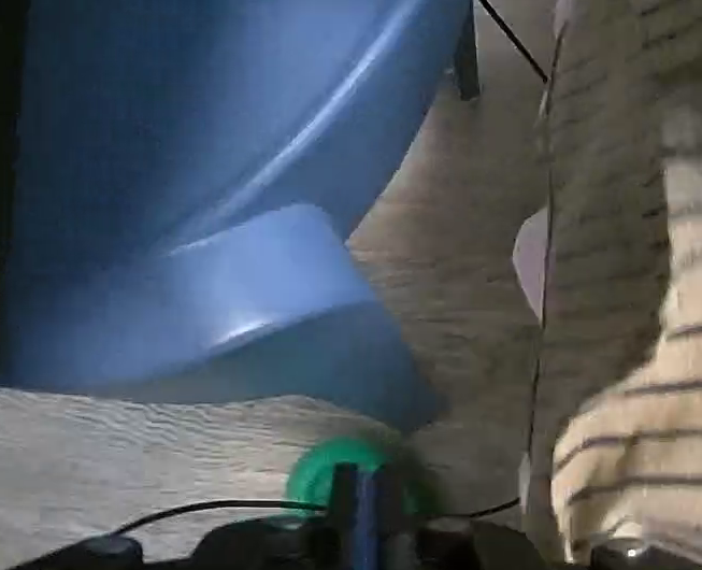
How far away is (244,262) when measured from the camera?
0.538ft

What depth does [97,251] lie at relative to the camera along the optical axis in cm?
16.3

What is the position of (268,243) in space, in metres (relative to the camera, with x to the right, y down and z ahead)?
(-0.017, -0.009, 0.166)

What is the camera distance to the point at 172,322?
16.3 cm

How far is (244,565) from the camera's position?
8.5cm

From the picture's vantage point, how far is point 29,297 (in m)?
0.167

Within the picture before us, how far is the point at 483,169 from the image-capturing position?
755mm

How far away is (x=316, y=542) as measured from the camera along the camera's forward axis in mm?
99

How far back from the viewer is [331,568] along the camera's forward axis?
3.71 inches

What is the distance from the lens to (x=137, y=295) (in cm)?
16.3

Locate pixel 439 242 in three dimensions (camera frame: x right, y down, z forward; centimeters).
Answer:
(8.3, -4.0, 75.5)
